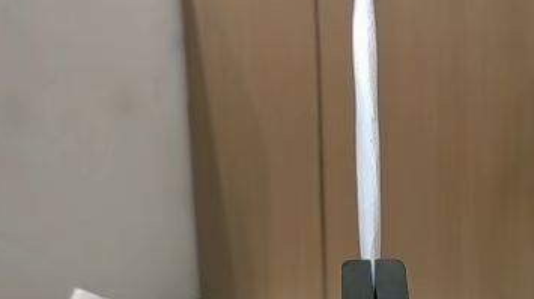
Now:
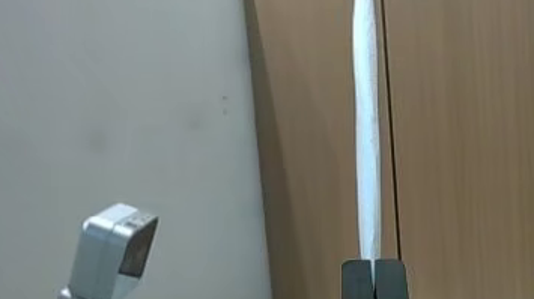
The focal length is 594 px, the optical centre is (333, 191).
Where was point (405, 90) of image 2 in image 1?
[335, 81]
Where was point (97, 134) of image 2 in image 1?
[20, 110]
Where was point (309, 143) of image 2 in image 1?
[240, 129]
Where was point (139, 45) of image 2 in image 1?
[68, 21]
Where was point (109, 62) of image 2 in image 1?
[35, 36]
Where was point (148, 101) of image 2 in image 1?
[76, 79]
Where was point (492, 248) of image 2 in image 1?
[411, 238]
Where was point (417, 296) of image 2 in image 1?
hidden
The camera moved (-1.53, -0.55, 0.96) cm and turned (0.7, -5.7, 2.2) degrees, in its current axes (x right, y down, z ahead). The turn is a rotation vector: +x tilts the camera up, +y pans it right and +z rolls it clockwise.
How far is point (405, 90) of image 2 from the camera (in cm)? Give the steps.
Same point in image 1: (335, 81)
Lens distortion: small
Corrected for the turn = (335, 81) rotated by (-0.7, 5.7, -2.2) degrees = (390, 87)
Disparity in x = 390 - 405 = -15 px
Pixels from centre = 390 - 333 = 57 px
Depth = (focal length × move right - pixels from centre × move ahead) / disparity = (594 × (-1.53) - 57 × 0.96) / (-15) = (-908.82 - 54.72) / (-15) = -963.54 / (-15) = 64.2 cm
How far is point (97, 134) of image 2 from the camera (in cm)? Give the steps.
Same point in image 1: (20, 110)
Lens distortion: small
Corrected for the turn = (20, 110) rotated by (-0.7, 5.7, -2.2) degrees = (90, 131)
Disparity in x = 90 - 97 = -7 px, too small to triangulate
Depth by eye ≈ 81.0 cm
